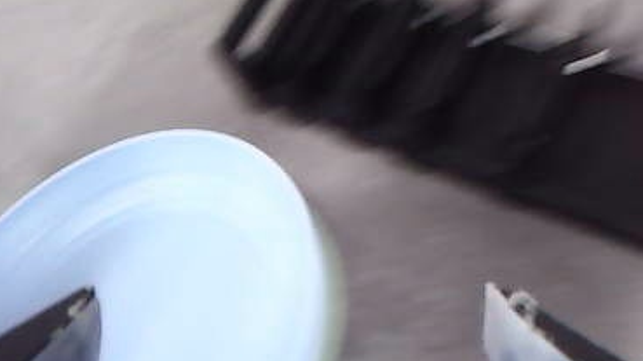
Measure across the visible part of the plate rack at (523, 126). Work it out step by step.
True size ≈ 12.2 cm
Opposite edges: (523, 206), (590, 34)
Apparent size = √((590 - 523)² + (206 - 34)²) = 185 px
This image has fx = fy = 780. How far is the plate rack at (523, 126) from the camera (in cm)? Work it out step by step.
Depth = focal length × true size / apparent size = 780 × 12.2 / 185 = 51.4 cm
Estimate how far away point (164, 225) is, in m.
0.449
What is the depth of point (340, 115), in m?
0.533
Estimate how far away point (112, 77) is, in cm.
63.1
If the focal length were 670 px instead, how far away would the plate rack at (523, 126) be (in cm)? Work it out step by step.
Depth = focal length × true size / apparent size = 670 × 12.2 / 185 = 44.2 cm
